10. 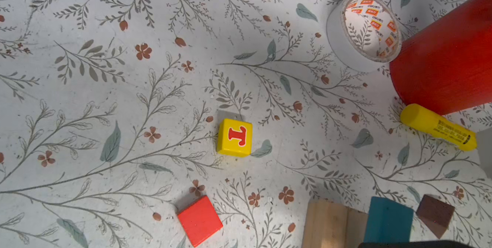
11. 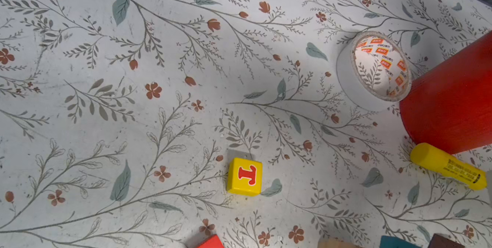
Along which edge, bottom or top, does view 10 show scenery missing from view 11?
Bottom.
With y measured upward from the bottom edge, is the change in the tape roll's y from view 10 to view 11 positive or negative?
Negative.
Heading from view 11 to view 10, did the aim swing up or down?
Down.
